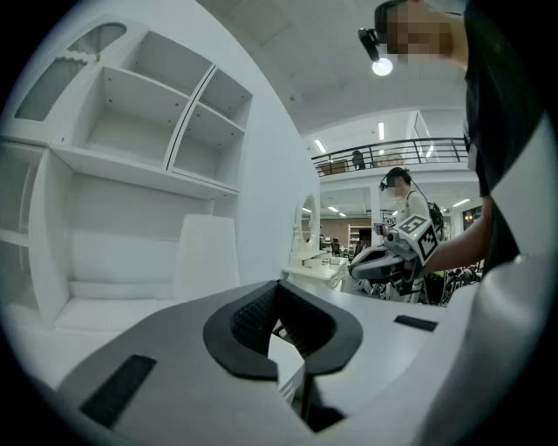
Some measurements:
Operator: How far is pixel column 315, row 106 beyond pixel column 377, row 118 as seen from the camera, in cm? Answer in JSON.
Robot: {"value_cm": 61.9}
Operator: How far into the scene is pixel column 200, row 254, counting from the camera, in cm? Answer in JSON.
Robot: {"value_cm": 22.9}
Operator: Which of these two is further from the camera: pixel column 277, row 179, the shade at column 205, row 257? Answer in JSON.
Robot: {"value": "pixel column 277, row 179"}
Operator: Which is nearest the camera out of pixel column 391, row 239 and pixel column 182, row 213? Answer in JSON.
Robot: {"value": "pixel column 391, row 239"}
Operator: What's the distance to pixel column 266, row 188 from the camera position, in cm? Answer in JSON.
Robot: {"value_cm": 79.2}
